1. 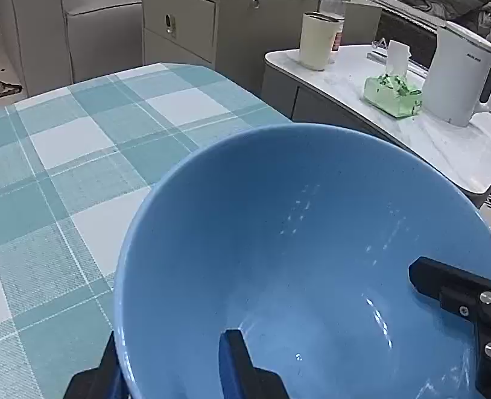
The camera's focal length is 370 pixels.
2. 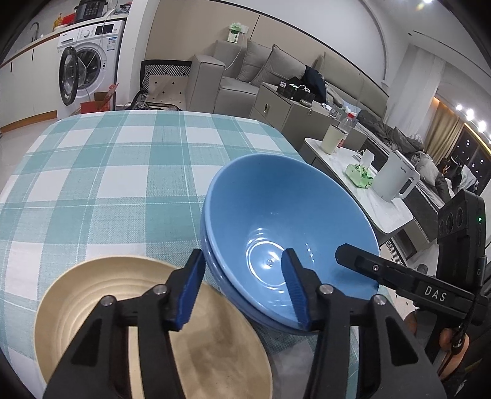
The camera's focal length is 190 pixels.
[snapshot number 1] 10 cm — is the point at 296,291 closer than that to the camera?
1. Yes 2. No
2. No
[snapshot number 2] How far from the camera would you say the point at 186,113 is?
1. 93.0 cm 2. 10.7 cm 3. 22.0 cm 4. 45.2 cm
4. 45.2 cm
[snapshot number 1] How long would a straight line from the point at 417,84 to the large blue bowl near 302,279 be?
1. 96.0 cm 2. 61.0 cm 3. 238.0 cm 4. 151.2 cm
1. 96.0 cm
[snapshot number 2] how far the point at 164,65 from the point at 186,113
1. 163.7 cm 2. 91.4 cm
1. 163.7 cm
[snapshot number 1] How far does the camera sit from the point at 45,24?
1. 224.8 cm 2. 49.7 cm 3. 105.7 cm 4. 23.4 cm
3. 105.7 cm
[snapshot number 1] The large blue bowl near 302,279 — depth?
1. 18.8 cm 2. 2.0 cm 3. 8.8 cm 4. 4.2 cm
1. 18.8 cm
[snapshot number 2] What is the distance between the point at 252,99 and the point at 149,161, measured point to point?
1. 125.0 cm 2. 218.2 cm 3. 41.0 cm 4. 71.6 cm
1. 125.0 cm
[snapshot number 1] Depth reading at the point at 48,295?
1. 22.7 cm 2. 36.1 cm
1. 22.7 cm
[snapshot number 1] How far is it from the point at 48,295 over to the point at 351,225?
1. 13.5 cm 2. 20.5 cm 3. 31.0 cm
2. 20.5 cm
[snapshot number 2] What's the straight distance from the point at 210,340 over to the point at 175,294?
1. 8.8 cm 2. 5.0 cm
1. 8.8 cm
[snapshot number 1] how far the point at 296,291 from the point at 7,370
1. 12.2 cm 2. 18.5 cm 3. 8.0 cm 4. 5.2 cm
2. 18.5 cm
